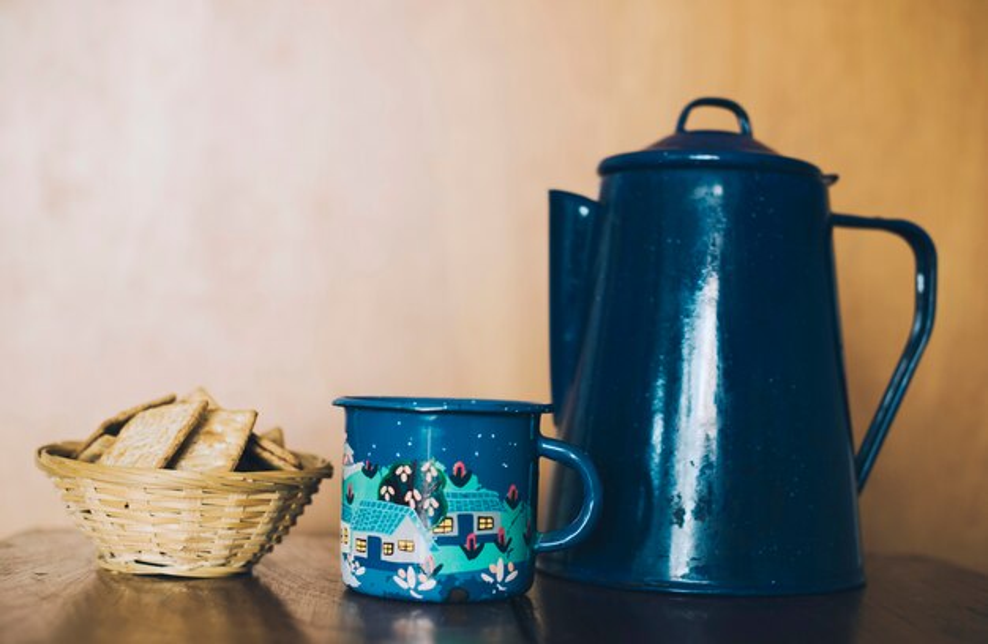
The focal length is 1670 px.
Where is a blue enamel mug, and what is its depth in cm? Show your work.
Location: (450, 497)
Edges: (343, 501), (598, 491)
Apparent span = √((598 - 343)² + (501 - 491)²) = 255 px
Real span ≈ 10.4 cm
Depth = focal length · real span / apparent span = 1670 · 10.4 / 255 = 68.1 cm
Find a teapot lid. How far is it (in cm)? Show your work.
Location: (707, 147)
Edges: (600, 163), (818, 168)
Apparent span = √((818 - 600)² + (168 - 163)²) = 218 px
Real span ≈ 9.8 cm
Depth = focal length · real span / apparent span = 1670 · 9.8 / 218 = 75.1 cm
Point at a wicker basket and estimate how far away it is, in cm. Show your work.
Location: (179, 512)
Edges: (65, 502), (295, 518)
Apparent span = √((295 - 65)² + (518 - 502)²) = 231 px
Real span ≈ 9.8 cm
Depth = focal length · real span / apparent span = 1670 · 9.8 / 231 = 70.8 cm
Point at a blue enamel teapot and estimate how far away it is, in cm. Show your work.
Location: (711, 368)
Edges: (696, 103), (729, 591)
Apparent span = √((729 - 696)² + (591 - 103)²) = 489 px
Real span ≈ 21.7 cm
Depth = focal length · real span / apparent span = 1670 · 21.7 / 489 = 74.1 cm
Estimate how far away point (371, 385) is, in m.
0.951
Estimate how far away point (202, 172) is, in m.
0.951
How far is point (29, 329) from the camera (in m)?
0.937
